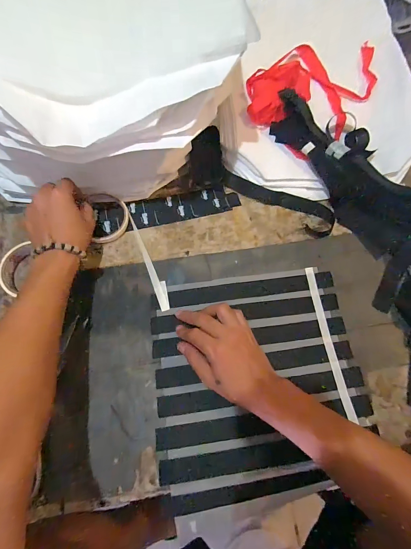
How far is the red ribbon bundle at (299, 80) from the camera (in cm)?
50.6
